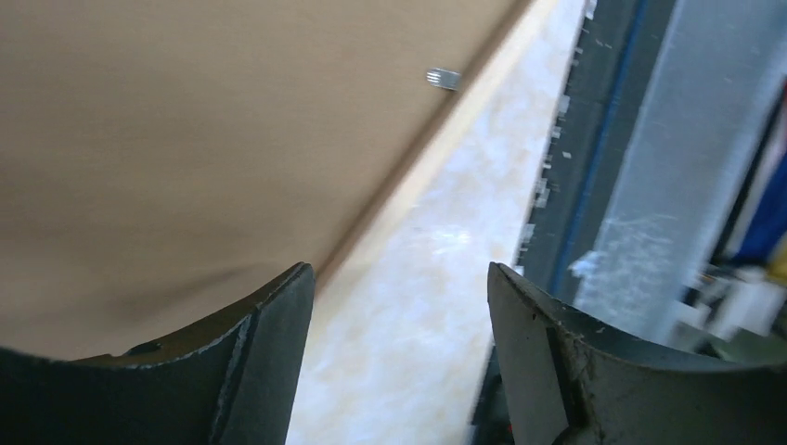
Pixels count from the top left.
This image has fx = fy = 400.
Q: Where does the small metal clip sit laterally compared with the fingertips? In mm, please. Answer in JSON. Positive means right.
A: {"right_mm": 20}
